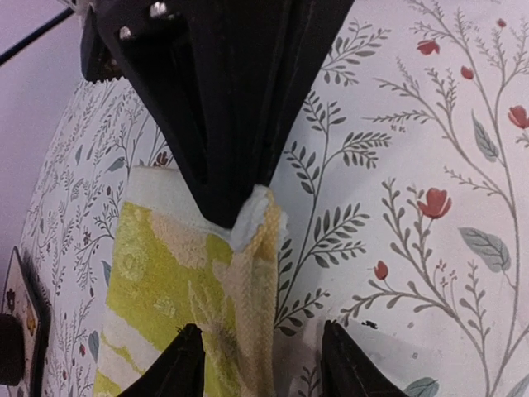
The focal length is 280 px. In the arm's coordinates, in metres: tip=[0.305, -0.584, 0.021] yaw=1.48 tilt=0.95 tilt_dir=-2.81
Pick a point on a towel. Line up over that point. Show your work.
Towel: pixel (183, 270)
Where the gripper would land: (262, 336)
Gap right in the image ≈ -0.041 m
Gap up in the image ≈ 0.026 m
Image right, in the arm's axes = (cos(yaw), sin(yaw)) = (cos(1.48), sin(1.48)) = (0.091, 0.996)
Image up, in the arm's axes = (-sin(yaw), cos(yaw)) = (-0.996, 0.091)
Move = gap right × image right + gap up × image up = -0.041 × (0.091, 0.996) + 0.026 × (-0.996, 0.091) = (-0.030, -0.038) m
Target = tip + move = (0.305, -0.584) + (-0.030, -0.038) = (0.275, -0.622) m
Length of the move = √((-0.030)² + (-0.038)²) = 0.048 m
Lined up to begin with (within 0.02 m)? 0.048 ≥ 0.02, so no
